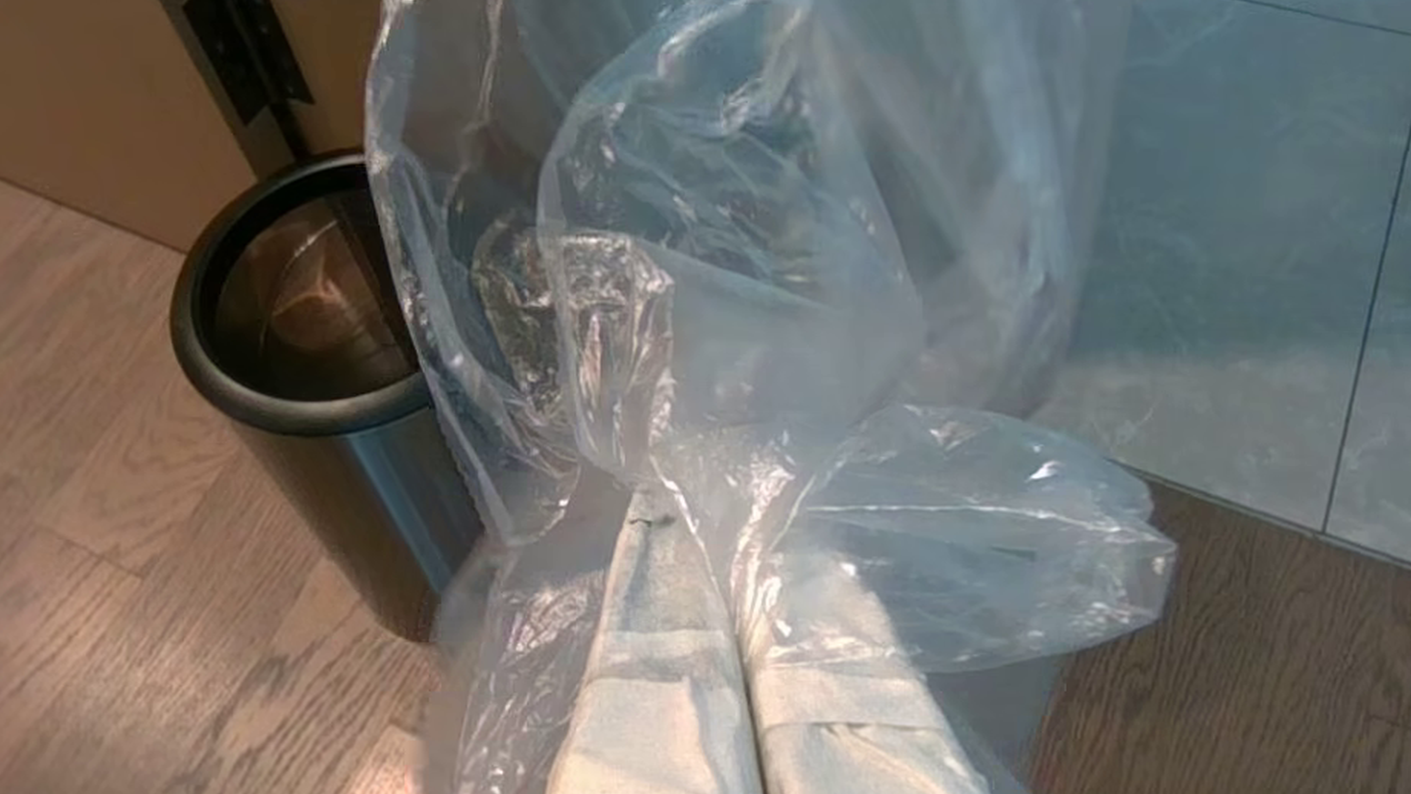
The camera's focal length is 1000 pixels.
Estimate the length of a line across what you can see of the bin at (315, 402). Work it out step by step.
True size ≈ 32.1 cm
Edge pixels: (248, 192), (388, 627)
Size in the image = √((388 - 248)² + (627 - 192)²) = 457 px
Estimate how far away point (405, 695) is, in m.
0.77
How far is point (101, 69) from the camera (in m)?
0.77
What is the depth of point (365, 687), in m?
0.77
